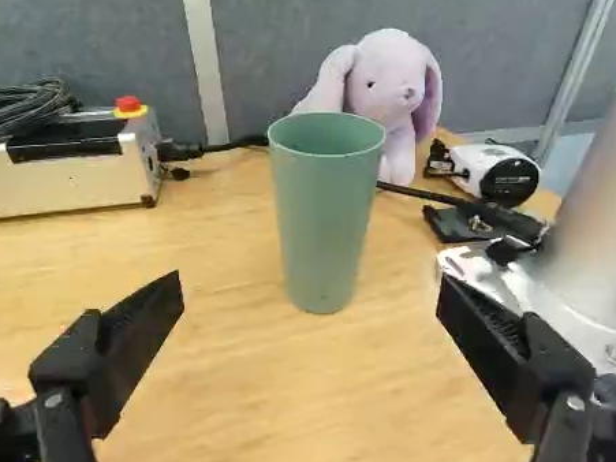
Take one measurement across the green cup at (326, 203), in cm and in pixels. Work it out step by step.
Real size ~ 17.9 cm
Endpoints: (326, 114), (326, 312)
Apparent size = 312 - 114 = 198 px
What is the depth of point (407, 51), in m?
0.418
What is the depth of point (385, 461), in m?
0.217
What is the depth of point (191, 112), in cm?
62.0
